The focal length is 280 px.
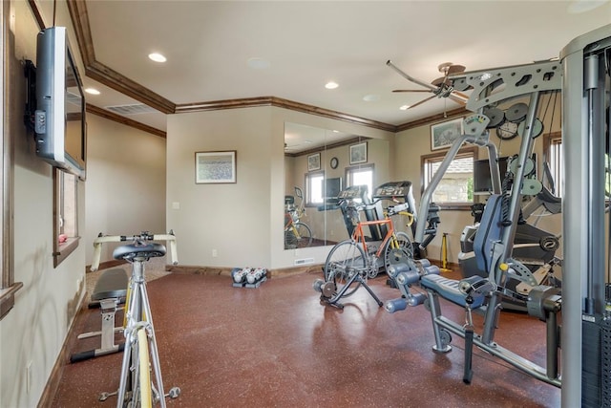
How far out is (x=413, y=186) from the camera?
5641 millimetres

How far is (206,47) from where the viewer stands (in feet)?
9.73

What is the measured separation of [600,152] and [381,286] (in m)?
3.18

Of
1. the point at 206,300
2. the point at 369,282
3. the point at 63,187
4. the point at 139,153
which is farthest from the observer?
the point at 139,153

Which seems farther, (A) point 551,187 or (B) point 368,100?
(B) point 368,100

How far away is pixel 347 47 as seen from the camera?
2.95 metres

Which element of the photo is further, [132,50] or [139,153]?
[139,153]

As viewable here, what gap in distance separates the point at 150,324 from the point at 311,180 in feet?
13.2

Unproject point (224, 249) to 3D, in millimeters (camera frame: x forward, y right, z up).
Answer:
(4566, -1300, -739)

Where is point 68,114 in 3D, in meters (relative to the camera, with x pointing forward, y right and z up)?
(1.60, -1.34, 0.51)

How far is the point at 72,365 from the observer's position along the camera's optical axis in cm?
203

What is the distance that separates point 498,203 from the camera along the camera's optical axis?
75.0 inches

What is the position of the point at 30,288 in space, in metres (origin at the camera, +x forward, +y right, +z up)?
(1.39, -1.35, -0.41)

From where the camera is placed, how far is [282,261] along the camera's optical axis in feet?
14.9

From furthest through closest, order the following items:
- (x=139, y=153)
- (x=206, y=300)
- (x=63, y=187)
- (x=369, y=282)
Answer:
(x=139, y=153)
(x=369, y=282)
(x=206, y=300)
(x=63, y=187)

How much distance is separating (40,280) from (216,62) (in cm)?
272

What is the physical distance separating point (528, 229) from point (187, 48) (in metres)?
4.09

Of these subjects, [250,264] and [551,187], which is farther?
[250,264]

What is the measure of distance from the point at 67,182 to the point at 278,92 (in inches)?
110

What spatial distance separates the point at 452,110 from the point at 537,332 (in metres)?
3.60

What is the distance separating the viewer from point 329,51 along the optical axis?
9.91 feet

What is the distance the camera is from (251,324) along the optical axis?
8.98 ft

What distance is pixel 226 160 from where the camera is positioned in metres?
4.57
